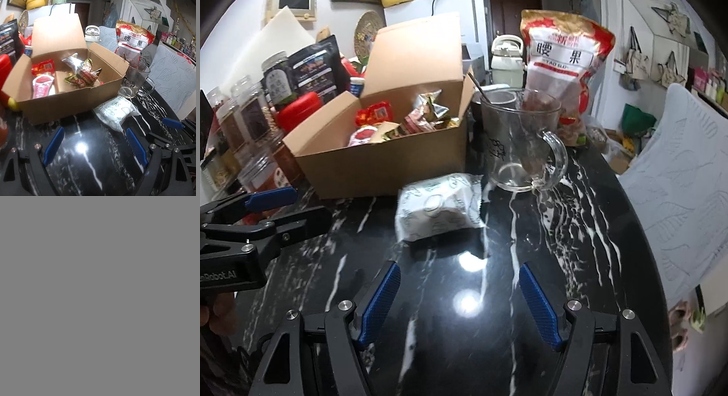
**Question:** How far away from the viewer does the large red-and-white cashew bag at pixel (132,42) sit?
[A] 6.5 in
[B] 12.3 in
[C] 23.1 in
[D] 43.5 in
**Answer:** B

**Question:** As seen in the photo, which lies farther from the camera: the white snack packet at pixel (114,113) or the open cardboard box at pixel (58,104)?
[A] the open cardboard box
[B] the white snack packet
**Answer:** B

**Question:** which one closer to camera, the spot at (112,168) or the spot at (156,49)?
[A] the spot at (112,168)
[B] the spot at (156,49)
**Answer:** A

